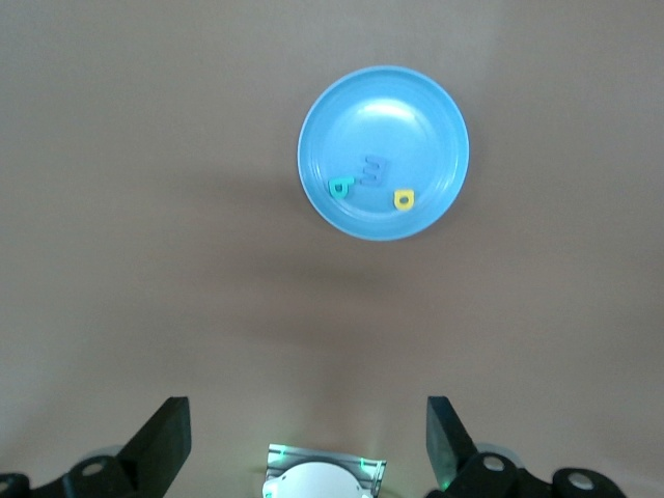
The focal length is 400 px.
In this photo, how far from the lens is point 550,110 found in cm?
46.3

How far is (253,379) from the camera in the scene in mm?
607

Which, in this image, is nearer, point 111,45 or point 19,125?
point 111,45

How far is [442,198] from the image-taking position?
0.484 metres

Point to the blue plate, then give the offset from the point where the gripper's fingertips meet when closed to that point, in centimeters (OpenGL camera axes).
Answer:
(384, 114), offset (6.7, 22.3, -30.0)

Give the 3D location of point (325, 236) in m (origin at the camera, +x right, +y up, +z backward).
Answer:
(-0.013, 0.023, -0.523)

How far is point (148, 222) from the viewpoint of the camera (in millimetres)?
522

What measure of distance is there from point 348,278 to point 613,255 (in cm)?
35.1

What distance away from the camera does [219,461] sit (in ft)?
2.197

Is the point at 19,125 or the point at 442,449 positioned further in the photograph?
the point at 19,125

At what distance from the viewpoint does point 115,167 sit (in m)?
0.497

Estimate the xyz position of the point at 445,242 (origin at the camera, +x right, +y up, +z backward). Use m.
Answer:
(0.143, 0.015, -0.523)

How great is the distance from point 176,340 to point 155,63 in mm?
369

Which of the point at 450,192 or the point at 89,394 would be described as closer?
the point at 450,192

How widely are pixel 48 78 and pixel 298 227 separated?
0.337m

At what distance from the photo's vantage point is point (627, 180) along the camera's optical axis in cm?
48.9

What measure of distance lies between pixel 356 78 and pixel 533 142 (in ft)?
0.739

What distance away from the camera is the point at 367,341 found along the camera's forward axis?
0.579m
